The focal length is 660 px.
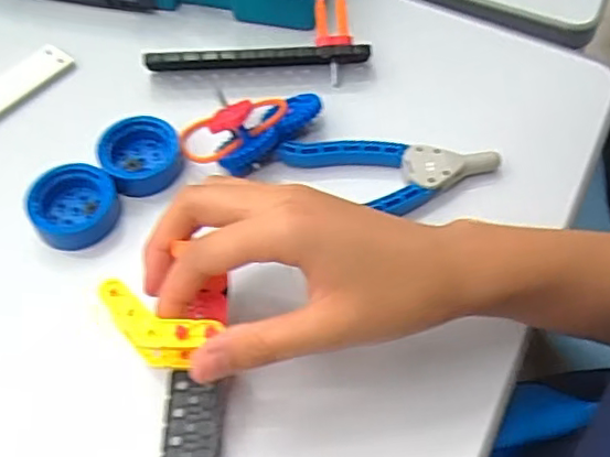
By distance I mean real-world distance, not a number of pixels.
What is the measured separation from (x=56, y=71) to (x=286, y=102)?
0.163 meters

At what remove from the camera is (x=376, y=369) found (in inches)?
13.24

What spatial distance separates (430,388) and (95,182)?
0.222 m

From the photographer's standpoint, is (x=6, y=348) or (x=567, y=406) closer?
(x=6, y=348)

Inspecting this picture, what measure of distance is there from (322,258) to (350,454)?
0.103m

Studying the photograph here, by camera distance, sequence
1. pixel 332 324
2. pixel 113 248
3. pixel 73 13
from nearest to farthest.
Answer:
pixel 332 324, pixel 113 248, pixel 73 13

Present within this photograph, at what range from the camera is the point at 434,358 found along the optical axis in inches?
13.36

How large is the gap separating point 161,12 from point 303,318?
302 millimetres

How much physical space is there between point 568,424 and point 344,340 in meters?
0.198

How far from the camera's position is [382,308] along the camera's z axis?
0.279m

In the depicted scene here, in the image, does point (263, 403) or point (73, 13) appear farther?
point (73, 13)

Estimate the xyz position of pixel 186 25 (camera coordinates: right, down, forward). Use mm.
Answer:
(-85, -146, 477)

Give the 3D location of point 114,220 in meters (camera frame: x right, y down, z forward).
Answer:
(-0.110, -0.004, 0.382)

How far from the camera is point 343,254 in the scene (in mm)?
275

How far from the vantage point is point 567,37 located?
48.7 centimetres

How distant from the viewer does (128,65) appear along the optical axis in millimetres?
455

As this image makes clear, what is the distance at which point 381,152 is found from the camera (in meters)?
0.403

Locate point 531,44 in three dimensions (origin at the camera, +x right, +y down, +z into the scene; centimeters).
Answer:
(15.8, -12.9, 46.5)

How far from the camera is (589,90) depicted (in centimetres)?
45.9

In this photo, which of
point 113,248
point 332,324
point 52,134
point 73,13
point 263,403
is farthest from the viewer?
point 73,13

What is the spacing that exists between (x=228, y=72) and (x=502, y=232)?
0.224 m

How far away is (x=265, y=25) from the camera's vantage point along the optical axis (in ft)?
1.575

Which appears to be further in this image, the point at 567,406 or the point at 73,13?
the point at 73,13
